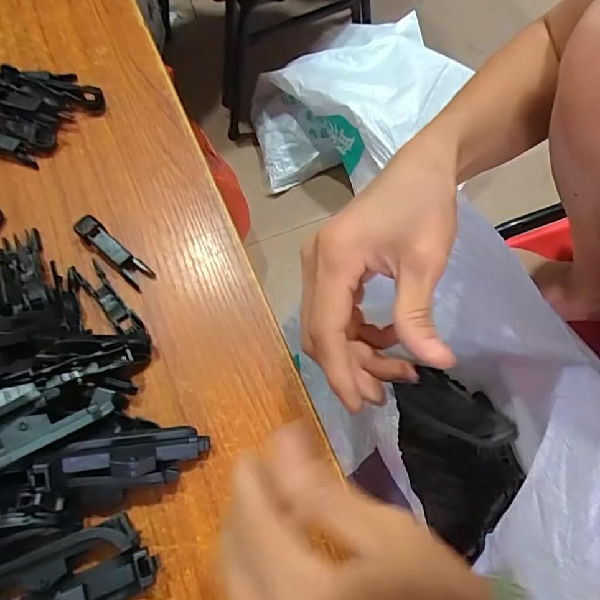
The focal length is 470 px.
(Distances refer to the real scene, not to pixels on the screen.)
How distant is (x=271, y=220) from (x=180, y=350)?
2.421 feet

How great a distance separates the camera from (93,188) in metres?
0.295

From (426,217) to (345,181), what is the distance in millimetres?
855

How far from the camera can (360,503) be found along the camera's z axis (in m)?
0.160

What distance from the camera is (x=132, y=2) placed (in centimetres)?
35.9

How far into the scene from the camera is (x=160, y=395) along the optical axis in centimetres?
24.9

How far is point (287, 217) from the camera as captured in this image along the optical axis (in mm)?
977

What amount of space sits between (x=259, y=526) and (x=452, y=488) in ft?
1.232

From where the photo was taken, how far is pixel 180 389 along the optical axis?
250mm

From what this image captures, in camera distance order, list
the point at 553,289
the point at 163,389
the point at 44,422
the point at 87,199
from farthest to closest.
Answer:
the point at 553,289 → the point at 87,199 → the point at 163,389 → the point at 44,422

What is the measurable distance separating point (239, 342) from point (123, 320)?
0.067 meters

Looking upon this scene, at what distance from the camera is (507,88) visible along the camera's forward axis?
28.4 cm

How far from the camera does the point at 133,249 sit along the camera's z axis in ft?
0.916

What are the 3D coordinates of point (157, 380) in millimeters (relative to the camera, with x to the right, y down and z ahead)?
(-77, 44, 252)

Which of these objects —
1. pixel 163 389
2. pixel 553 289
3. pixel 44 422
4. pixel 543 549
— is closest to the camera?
pixel 44 422

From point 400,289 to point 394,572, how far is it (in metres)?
0.114

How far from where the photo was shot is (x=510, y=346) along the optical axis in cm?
40.6

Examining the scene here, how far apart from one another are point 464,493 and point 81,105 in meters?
0.480

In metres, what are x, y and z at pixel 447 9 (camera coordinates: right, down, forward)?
(0.405, -0.796, 1.276)

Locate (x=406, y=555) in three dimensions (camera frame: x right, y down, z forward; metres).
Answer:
(0.034, 0.081, 0.148)

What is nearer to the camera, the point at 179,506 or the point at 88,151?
the point at 179,506

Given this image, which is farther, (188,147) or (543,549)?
(543,549)

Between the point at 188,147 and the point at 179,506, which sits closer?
the point at 179,506
